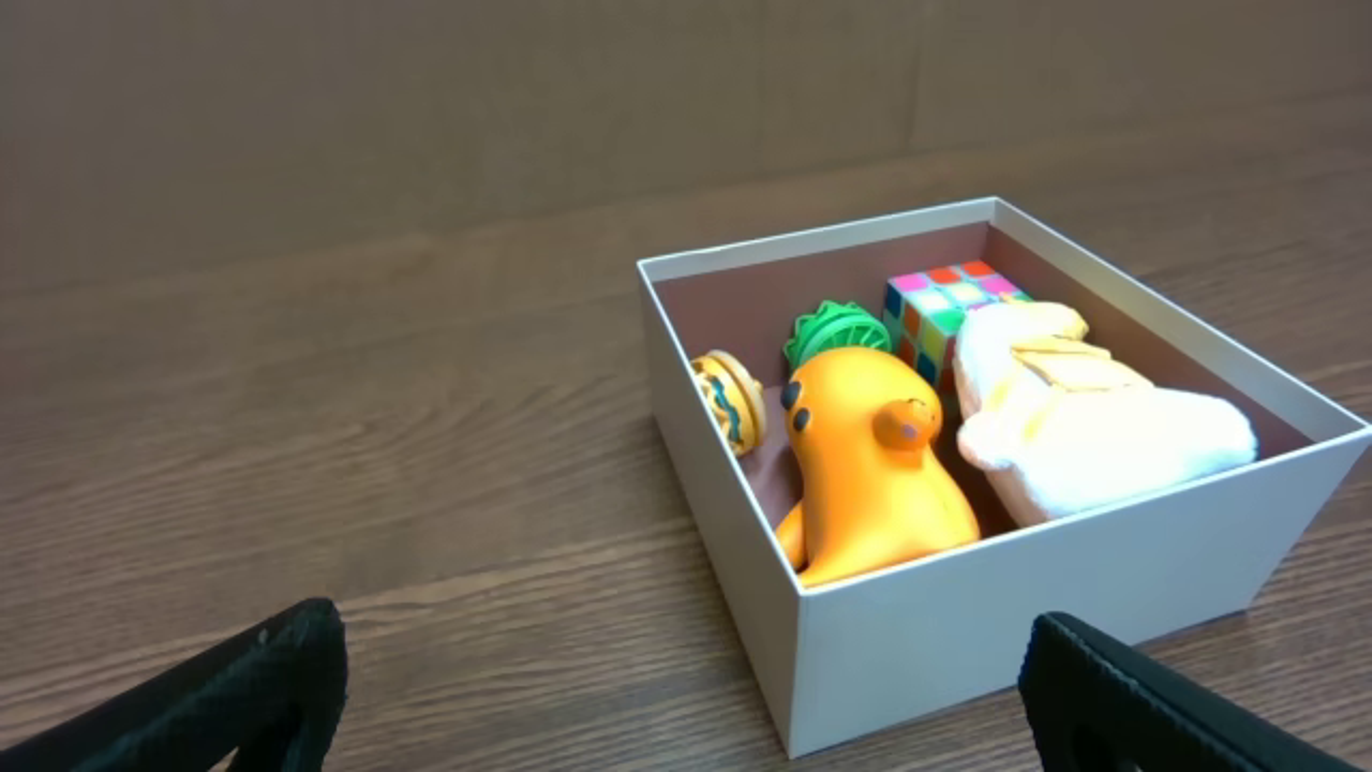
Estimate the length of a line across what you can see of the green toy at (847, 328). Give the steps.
Real size ≈ 4.4 cm
Edge pixels: (791, 337), (880, 323)
Size in pixels = √((880 - 791)² + (337 - 323)²) = 90 px
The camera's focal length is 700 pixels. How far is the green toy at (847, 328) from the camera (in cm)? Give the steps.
Depth = focal length × real size / size in pixels = 700 × 4.4 / 90 = 34.2 cm
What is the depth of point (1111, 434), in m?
0.237
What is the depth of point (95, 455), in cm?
37.3
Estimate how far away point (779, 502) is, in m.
0.319
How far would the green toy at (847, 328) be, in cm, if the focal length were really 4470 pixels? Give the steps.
Depth = focal length × real size / size in pixels = 4470 × 4.4 / 90 = 218.5 cm
